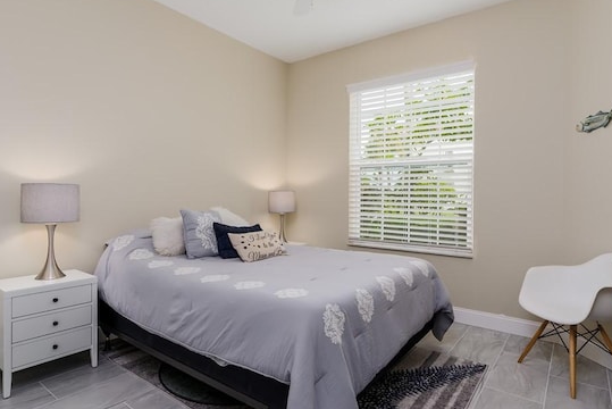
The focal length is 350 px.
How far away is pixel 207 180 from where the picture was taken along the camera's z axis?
3.68 metres

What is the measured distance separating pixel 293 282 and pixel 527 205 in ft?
7.28

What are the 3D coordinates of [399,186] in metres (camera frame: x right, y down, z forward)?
(0.97, -0.18, 3.66)

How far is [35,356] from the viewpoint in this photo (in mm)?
2174

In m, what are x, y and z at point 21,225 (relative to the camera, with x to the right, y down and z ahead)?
(-1.94, 0.15, 2.48)

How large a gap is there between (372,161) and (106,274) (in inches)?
106

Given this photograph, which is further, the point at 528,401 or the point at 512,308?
the point at 512,308

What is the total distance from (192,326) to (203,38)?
2.91m

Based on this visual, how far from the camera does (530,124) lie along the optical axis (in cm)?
291

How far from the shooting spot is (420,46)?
11.4ft

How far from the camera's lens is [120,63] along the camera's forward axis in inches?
118

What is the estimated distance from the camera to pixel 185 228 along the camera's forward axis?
2.77 m

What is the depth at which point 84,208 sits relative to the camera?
2784 millimetres

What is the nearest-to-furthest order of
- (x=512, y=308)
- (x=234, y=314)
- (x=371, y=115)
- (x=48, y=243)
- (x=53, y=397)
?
(x=234, y=314) → (x=53, y=397) → (x=48, y=243) → (x=512, y=308) → (x=371, y=115)

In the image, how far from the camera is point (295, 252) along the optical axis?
3.01m

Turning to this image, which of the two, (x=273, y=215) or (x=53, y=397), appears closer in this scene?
(x=53, y=397)

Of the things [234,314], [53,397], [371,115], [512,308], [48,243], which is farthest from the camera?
[371,115]

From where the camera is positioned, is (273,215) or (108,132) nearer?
(108,132)

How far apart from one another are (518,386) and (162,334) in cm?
219

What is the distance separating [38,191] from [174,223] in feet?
2.95

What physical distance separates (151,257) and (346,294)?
1585mm

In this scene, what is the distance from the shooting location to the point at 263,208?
4318 mm

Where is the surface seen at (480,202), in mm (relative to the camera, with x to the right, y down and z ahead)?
(1584, -13, 3144)
